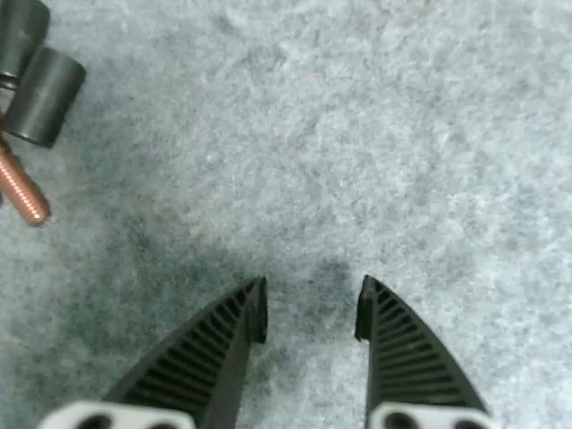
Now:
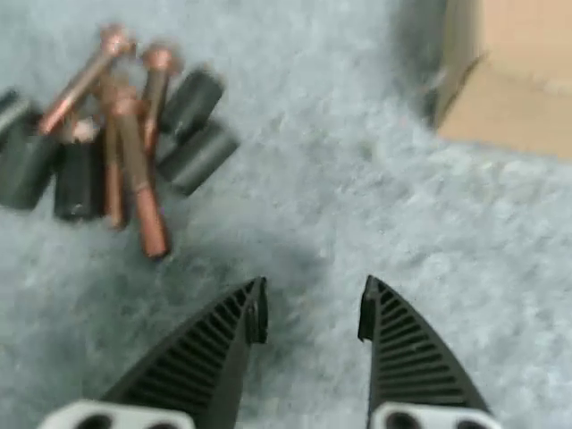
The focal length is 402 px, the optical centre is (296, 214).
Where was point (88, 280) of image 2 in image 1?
out of view
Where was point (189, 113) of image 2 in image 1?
[13, 49]
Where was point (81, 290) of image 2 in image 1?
out of view
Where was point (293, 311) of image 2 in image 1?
[203, 229]
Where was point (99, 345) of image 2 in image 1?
[16, 331]
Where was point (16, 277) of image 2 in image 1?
out of view
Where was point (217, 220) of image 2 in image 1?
[90, 161]
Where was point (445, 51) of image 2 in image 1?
out of view
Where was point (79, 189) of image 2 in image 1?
out of view
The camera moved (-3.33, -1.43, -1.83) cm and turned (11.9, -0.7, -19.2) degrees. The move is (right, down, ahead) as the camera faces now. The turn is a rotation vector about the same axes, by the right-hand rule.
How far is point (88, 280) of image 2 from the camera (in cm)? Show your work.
Match in image 1: out of view, so can't triangulate
Estimated depth: about 15.7 cm
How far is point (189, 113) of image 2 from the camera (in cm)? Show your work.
Match in image 1: (13, 49)
Lens distortion: small
With the camera's turn undone = (13, 49) rotated by (-11.9, 0.7, 19.2) degrees = (93, 66)
Parallax in x = 93 - 189 = -96 px
Pixels from centre = 93 - 296 = -203 px
Depth = (focal length * move right - pixels from centre * move ahead) / parallax = (402 * (-3.33) - (-203) * (-1.83)) / (-96) = (-1338.66 - 371.49) / (-96) = -1710.15 / (-96) = 17.8 cm
